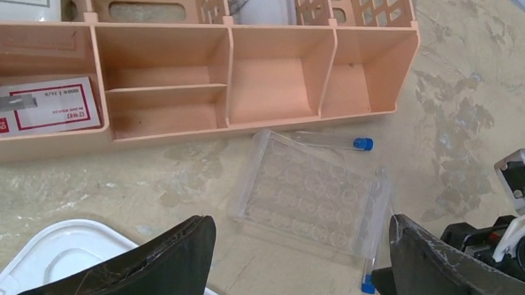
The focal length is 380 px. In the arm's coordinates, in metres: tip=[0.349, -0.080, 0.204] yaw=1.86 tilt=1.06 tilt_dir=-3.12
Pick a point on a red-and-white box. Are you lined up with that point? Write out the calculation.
Red-and-white box: pixel (50, 107)
Spot straight below the gripper: (210, 224)
Gap right in the picture ≈ -0.117 m
Gap up in the picture ≈ 0.080 m
Picture right, in the arm's axes = (cos(yaw), sin(yaw)) = (cos(1.86), sin(1.86)) = (-0.285, 0.958)
Picture up, in the arm's axes = (-sin(yaw), cos(yaw)) = (-0.958, -0.285)
Move = gap right × picture right + gap up × picture up = -0.117 × (-0.285, 0.958) + 0.080 × (-0.958, -0.285) = (-0.043, -0.135) m
Goal = tip + move = (0.349, -0.080) + (-0.043, -0.135) = (0.306, -0.215) m
Length of the move = √((-0.043)² + (-0.135)²) = 0.142 m
Lined up (within 0.02 m)? 0.142 ≥ 0.02, so no
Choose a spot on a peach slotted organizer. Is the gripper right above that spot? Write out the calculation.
Peach slotted organizer: pixel (198, 76)
Spot straight below the gripper: (210, 224)
Gap right in the picture ≈ -0.018 m
Gap up in the picture ≈ 0.120 m
Picture right, in the arm's axes = (cos(yaw), sin(yaw)) = (cos(1.86), sin(1.86)) = (-0.285, 0.958)
Picture up, in the arm's axes = (-sin(yaw), cos(yaw)) = (-0.958, -0.285)
Move = gap right × picture right + gap up × picture up = -0.018 × (-0.285, 0.958) + 0.120 × (-0.958, -0.285) = (-0.110, -0.051) m
Goal = tip + move = (0.349, -0.080) + (-0.110, -0.051) = (0.239, -0.131) m
Length of the move = √((-0.110)² + (-0.051)²) = 0.121 m
Lined up (within 0.02 m)? 0.121 ≥ 0.02, so no
